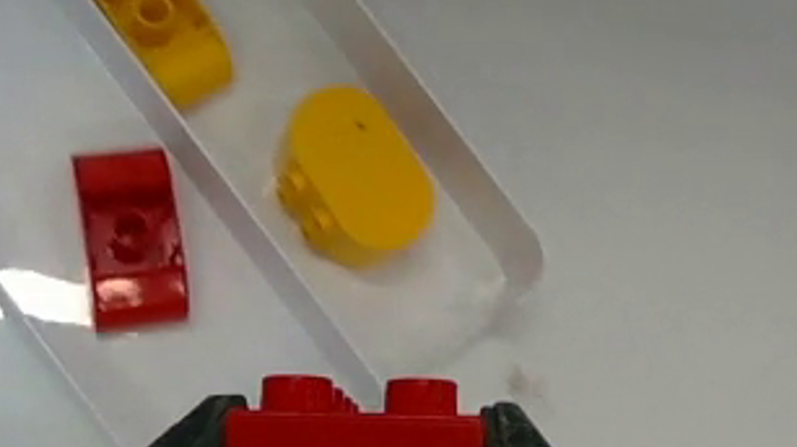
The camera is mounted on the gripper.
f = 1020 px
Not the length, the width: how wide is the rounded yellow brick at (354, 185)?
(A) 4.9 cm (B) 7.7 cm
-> A
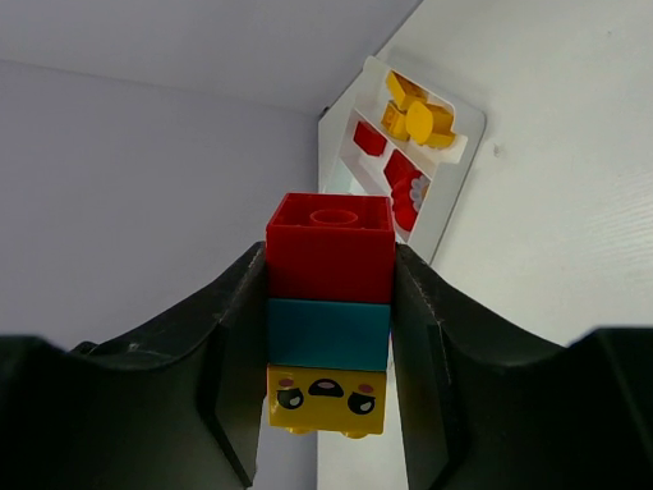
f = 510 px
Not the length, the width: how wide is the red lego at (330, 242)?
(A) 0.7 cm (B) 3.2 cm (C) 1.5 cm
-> B
